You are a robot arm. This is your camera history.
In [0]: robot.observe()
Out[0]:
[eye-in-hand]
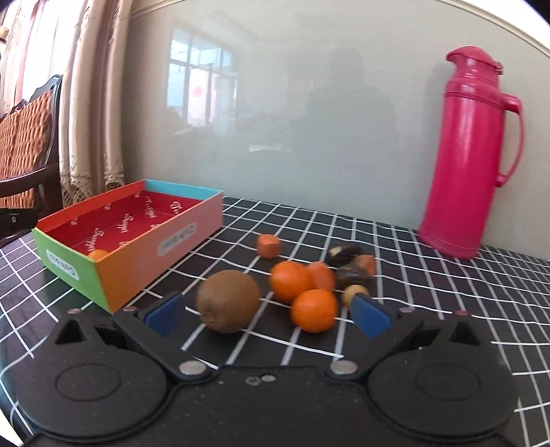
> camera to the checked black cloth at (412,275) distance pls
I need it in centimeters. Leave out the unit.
31
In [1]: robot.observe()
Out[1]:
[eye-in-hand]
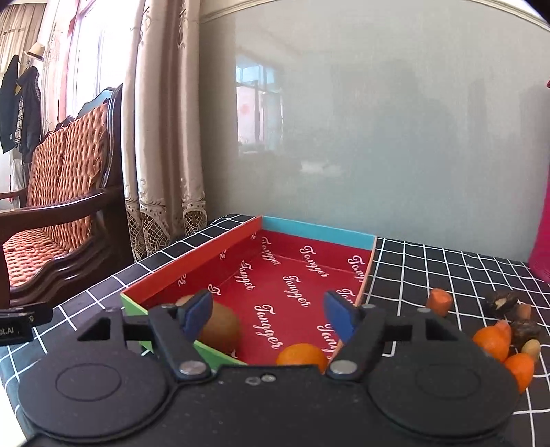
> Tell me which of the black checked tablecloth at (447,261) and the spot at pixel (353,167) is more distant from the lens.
spot at pixel (353,167)
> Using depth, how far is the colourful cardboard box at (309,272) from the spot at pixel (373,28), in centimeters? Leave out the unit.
48
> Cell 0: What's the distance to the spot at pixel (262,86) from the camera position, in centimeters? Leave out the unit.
49
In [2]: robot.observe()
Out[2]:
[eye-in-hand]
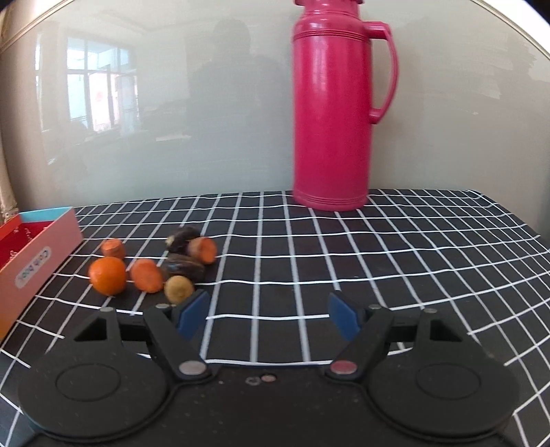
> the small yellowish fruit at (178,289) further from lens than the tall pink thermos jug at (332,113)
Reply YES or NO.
NO
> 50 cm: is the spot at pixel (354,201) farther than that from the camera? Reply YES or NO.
NO
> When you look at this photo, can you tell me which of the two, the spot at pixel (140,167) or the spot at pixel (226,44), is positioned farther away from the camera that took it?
spot at pixel (140,167)
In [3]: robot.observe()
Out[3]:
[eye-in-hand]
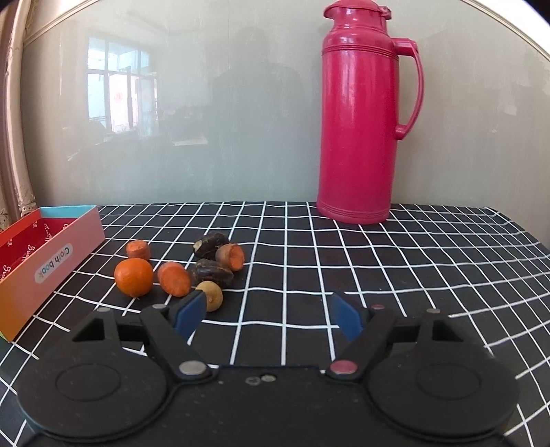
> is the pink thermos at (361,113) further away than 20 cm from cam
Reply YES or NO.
YES
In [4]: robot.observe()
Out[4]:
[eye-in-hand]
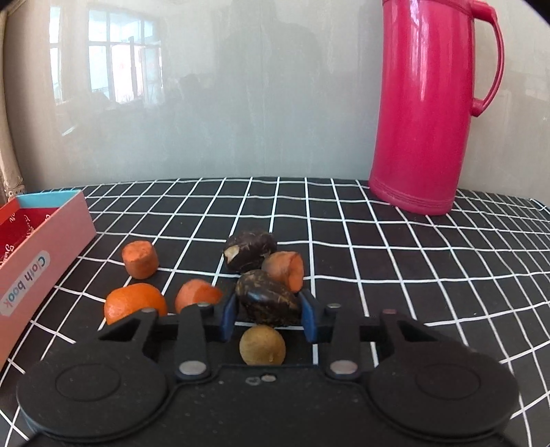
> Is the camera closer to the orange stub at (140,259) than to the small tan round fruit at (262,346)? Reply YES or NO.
NO
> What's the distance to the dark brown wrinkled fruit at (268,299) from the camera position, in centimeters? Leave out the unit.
11
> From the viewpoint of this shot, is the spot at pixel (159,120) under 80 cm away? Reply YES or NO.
YES
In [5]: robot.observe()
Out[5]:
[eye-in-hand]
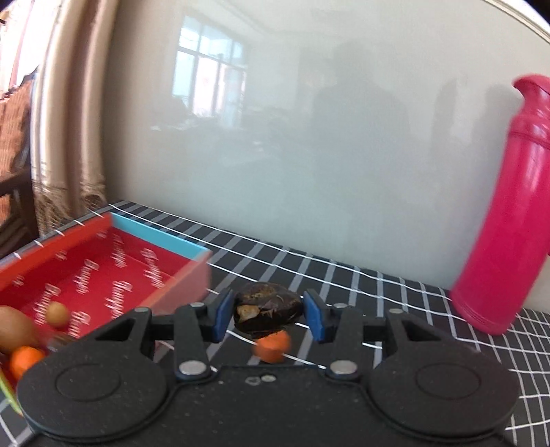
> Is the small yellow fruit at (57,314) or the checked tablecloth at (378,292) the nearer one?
small yellow fruit
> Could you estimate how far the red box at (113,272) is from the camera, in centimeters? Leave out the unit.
28
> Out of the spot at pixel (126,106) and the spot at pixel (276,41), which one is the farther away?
spot at pixel (126,106)
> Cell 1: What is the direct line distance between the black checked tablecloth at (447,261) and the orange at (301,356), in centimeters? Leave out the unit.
33
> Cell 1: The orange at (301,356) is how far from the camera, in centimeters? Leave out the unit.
16
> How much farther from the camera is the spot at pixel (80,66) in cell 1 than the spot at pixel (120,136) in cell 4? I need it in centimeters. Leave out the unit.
63
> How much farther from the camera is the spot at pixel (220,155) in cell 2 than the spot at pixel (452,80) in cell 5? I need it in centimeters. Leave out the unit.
21
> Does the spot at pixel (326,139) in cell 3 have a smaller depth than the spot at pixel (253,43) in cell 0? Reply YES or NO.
YES
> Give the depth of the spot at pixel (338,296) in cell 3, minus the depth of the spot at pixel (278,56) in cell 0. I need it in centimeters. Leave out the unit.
-34
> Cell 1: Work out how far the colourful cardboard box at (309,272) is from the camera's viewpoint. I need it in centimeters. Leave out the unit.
33
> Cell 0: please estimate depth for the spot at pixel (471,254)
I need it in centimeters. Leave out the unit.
35
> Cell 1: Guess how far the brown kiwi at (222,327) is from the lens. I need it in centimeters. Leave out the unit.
18
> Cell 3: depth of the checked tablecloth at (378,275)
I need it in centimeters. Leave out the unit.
27
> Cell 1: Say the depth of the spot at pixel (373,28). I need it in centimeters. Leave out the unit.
35
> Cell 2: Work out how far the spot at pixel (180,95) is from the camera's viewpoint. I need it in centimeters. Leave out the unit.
41
